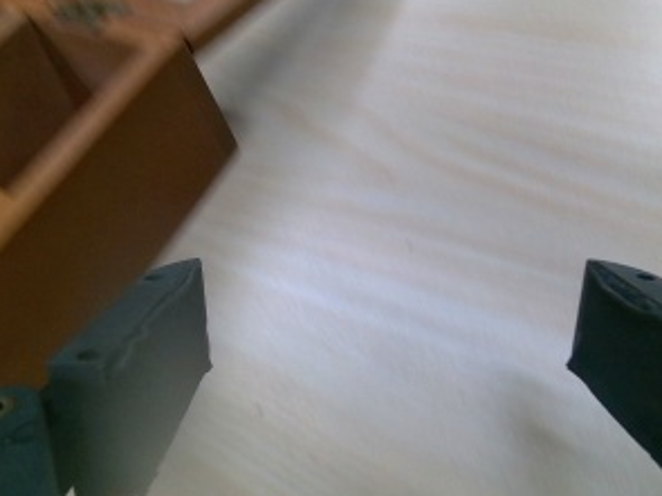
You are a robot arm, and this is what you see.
what depth is pixel (317, 171) at
I need it in inches. Number only. 7
Is pixel (196, 371) more in the foreground than the box @ (84, 212)? Write 1 for yes and 0 for no. 1
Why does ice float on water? Ice floats because it is less dense than liquid water.
Along the viewing direction, how far away is pixel (645, 292) (inches)? Number only. 3
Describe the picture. A dark two-fingered gripper is open above a pale wood-grain surface, with part of a brown wooden box at the upper left.
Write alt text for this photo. Open dark gripper over a pale tabletop beside a brown wooden box.
So how far is pixel (19, 12) from the box @ (84, 212) (inches)? Number only. 3
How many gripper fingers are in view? Two gripper fingers are in view, one on each side.
